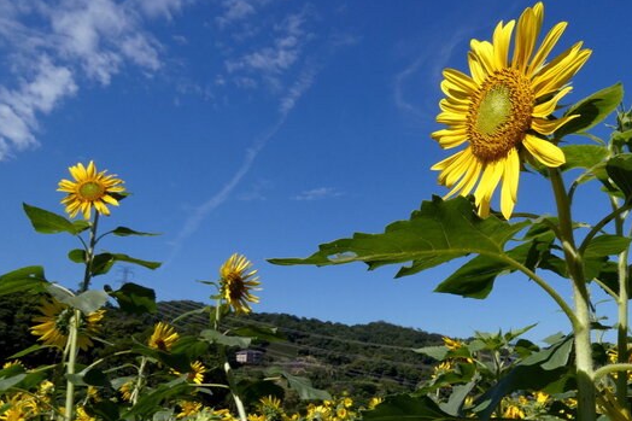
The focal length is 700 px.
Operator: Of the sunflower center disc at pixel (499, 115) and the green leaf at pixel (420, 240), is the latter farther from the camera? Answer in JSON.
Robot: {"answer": false}
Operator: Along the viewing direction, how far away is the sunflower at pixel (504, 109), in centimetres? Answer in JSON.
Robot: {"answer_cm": 62.7}
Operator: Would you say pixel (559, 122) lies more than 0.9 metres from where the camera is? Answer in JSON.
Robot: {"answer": false}
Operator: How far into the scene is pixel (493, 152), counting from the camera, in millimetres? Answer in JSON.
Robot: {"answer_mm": 635}
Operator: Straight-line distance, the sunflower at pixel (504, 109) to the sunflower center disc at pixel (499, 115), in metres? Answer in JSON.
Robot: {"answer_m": 0.007}
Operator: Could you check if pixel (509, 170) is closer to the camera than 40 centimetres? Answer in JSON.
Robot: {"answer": false}
